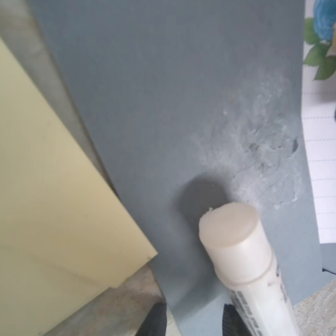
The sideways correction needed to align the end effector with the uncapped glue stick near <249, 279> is 0.020 m right.
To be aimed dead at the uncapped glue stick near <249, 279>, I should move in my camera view up.
